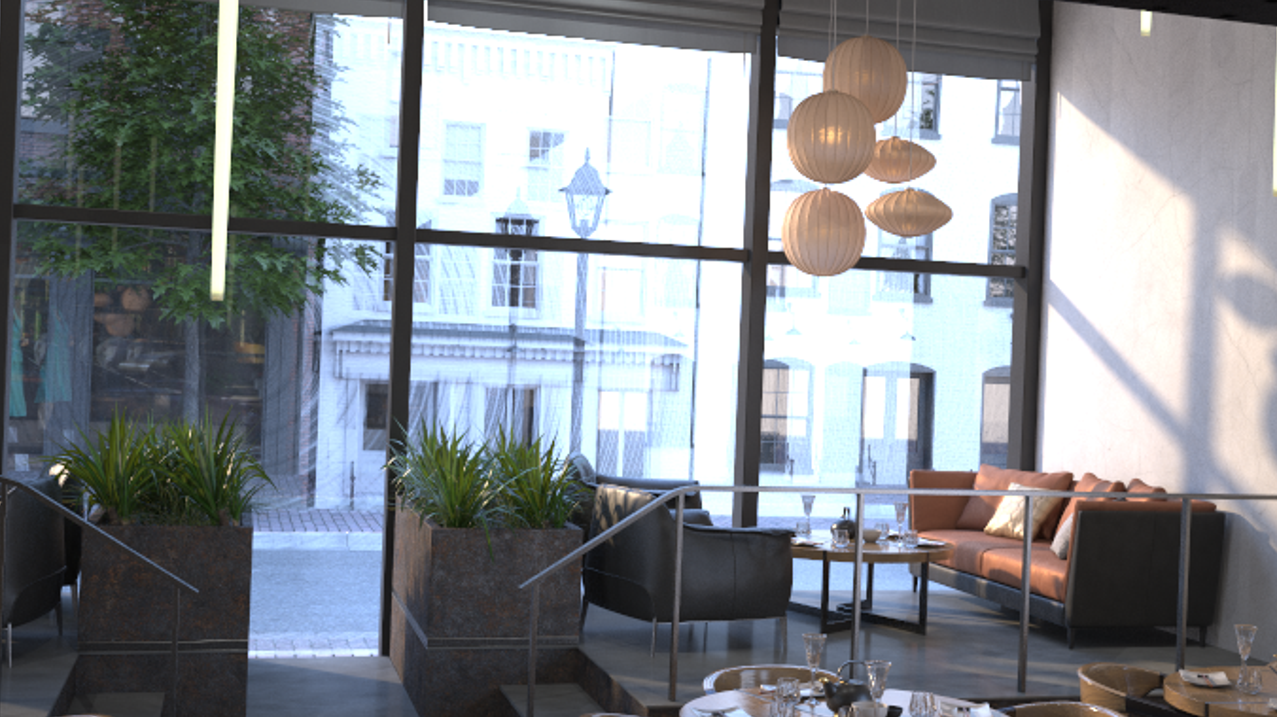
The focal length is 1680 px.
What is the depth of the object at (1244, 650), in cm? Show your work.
Opposite edges: (1245, 623), (1245, 691)
Actual size ≈ 25.1 cm
Size in pixels = 691 - 623 = 68 px
Depth = focal length · actual size / size in pixels = 1680 · 25.1 / 68 = 620.1 cm
